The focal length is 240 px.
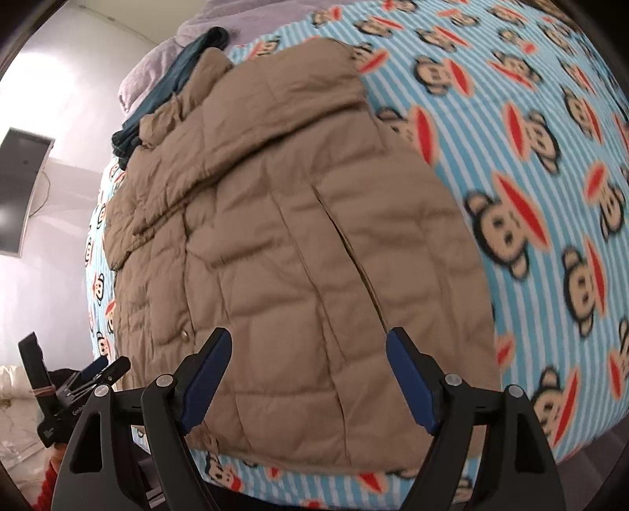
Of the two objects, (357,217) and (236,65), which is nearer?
(357,217)

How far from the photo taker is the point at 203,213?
255 mm

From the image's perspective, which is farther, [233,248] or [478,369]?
[233,248]

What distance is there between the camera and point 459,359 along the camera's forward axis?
0.435 feet

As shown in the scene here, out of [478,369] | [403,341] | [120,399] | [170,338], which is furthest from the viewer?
[170,338]

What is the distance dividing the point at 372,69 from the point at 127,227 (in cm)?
45.2

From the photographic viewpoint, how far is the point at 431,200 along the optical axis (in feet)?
0.53

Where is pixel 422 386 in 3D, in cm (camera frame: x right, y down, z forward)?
(4.0, 4.2, 7.1)

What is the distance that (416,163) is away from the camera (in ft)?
0.56

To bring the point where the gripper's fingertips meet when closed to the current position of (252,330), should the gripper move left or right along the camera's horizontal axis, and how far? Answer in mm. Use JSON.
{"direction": "left", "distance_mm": 49}

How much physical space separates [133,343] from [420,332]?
37.8 centimetres

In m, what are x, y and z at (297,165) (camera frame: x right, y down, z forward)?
(-0.010, -0.091, 0.204)

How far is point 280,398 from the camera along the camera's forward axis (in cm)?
17.7

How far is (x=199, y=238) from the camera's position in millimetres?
251

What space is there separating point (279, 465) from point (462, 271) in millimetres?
226

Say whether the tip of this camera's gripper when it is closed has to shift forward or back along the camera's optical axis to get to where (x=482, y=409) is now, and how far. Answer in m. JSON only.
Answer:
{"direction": "back", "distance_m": 0.073}

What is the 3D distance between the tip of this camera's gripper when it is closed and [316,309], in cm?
5.3

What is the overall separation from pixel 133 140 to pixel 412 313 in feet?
2.17

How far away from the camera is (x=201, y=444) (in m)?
0.20

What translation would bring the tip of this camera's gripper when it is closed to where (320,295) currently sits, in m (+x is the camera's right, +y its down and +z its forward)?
(0.008, -0.015, 0.054)

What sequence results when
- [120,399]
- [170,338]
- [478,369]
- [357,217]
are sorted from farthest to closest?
[170,338], [357,217], [478,369], [120,399]

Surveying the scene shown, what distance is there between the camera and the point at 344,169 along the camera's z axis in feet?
0.62

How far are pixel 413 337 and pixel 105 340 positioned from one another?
2.023 ft

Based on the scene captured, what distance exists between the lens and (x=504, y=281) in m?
0.14

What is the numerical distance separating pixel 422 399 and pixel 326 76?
28.5cm

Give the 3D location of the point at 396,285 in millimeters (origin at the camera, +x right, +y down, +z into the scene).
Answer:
(62, 12, 162)

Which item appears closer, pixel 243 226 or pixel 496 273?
pixel 496 273
